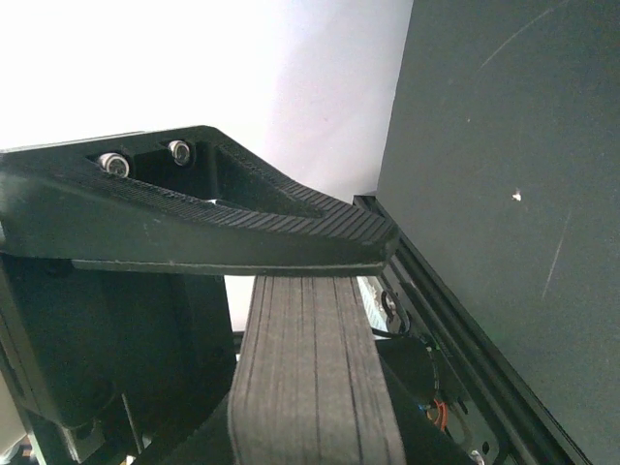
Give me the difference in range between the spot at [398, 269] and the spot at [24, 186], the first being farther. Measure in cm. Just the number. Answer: 36.4
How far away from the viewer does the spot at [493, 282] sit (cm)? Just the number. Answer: 29.3
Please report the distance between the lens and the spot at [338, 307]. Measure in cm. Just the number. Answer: 7.4
